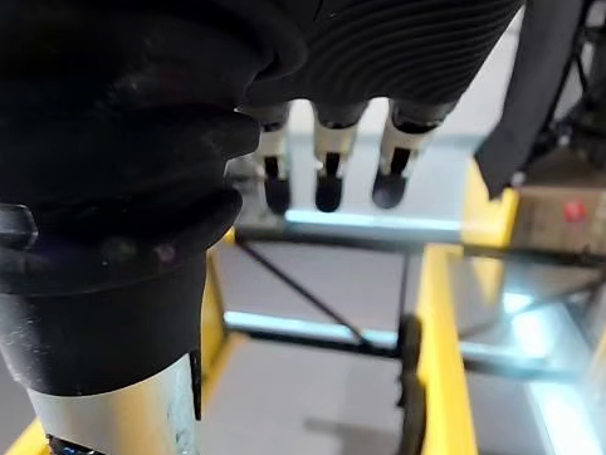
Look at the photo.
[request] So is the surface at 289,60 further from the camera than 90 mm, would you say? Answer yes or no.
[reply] No
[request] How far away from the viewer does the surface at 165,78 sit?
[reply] Approx. 54 mm
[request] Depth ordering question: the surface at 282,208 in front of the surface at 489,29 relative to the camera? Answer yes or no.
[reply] No
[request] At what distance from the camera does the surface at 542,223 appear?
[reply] Approx. 1376 mm
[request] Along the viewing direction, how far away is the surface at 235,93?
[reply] Approx. 66 mm
